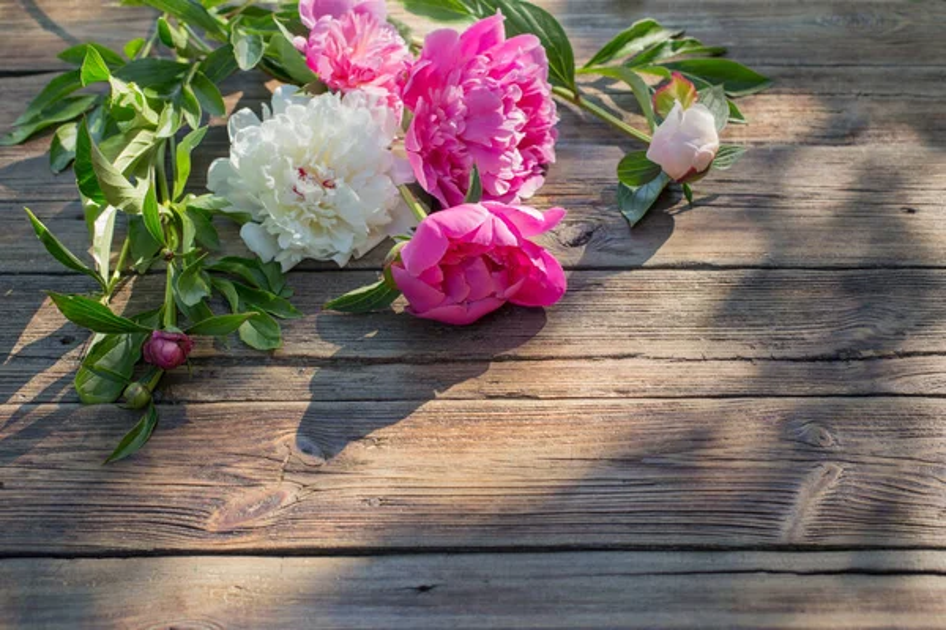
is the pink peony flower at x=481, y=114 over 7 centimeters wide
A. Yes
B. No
A

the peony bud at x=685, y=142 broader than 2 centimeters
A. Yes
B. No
A

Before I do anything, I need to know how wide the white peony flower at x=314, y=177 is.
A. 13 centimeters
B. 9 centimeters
A

